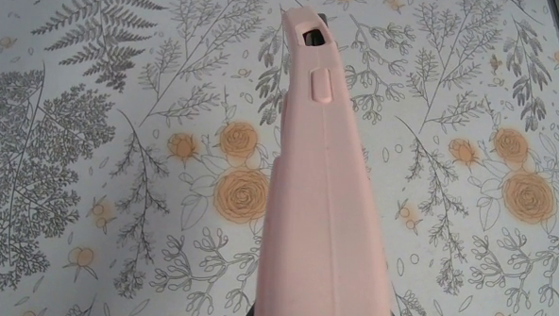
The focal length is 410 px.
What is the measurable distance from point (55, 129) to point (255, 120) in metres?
0.139

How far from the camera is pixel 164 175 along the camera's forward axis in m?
0.284

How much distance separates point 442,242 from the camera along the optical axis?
0.268 m

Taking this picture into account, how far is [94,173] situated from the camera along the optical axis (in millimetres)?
284

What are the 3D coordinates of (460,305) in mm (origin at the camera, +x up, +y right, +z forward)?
(-94, 116, 253)

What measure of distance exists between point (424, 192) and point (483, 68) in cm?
12.4

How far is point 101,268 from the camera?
262 millimetres

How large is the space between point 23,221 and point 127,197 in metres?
0.065

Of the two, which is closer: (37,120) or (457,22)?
(37,120)

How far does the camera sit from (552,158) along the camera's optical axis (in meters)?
0.291

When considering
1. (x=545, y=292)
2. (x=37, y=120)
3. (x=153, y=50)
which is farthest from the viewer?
(x=153, y=50)

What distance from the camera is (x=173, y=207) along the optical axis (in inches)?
10.88

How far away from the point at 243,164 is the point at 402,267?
0.418 ft

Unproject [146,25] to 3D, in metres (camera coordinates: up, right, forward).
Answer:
(0.105, -0.104, 0.329)

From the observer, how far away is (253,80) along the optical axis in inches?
12.30

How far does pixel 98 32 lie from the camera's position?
1.071ft

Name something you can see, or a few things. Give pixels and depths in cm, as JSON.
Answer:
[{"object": "pink case", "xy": [323, 208], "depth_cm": 5.6}]
